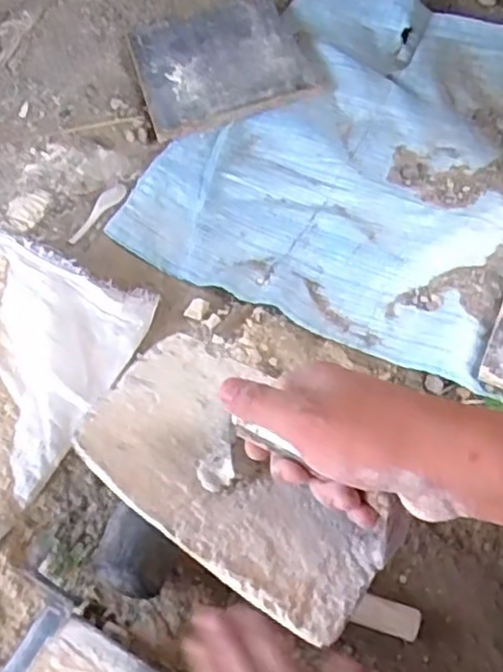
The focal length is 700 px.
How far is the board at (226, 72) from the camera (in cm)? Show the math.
Opposite edges: (140, 89), (304, 39)
Physical size ≈ 25.5 cm
Size in the image = √((304 - 140)² + (89 - 39)²) = 171 px
Depth = focal length × physical size / size in the image = 700 × 25.5 / 171 = 104.4 cm
